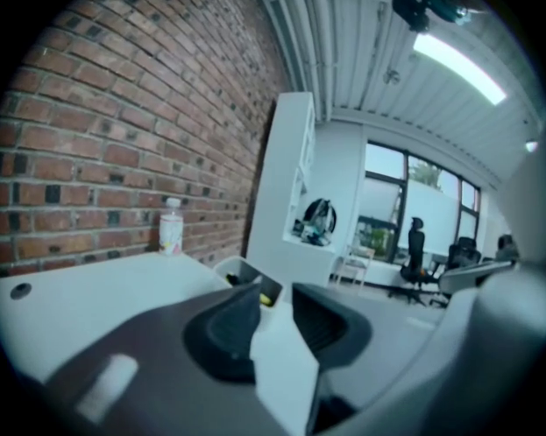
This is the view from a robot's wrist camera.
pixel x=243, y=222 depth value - 0.934 metres
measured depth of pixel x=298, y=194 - 1.081 metres
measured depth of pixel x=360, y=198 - 1.812 metres
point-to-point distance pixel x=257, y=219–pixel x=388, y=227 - 2.351 metres
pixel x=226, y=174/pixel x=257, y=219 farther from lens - Pixel x=257, y=219
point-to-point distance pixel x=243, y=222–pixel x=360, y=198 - 1.829 metres
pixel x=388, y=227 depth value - 1.875 metres
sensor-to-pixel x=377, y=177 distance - 1.898 metres
